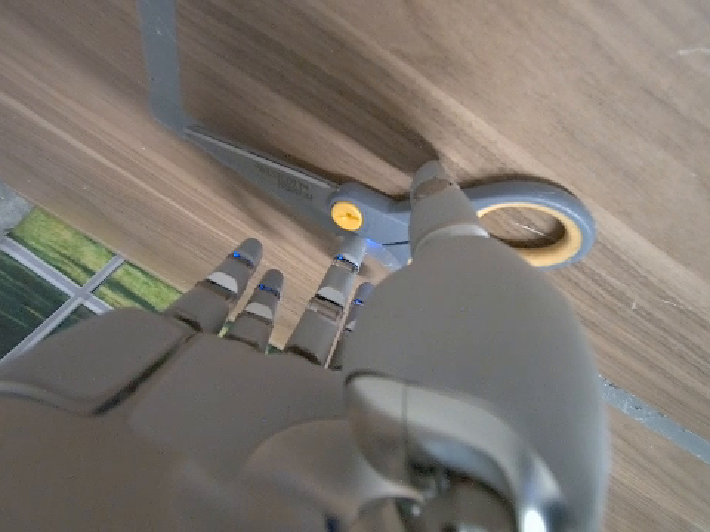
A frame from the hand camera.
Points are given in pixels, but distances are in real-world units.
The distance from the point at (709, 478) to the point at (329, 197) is 34 cm.
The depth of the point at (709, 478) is 25 cm.
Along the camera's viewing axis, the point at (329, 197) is 17 cm out.
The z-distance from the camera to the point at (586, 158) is 12 cm.
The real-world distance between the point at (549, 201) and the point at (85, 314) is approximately 42 cm.
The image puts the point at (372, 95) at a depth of 13 cm.
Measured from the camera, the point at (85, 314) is 34 cm away.
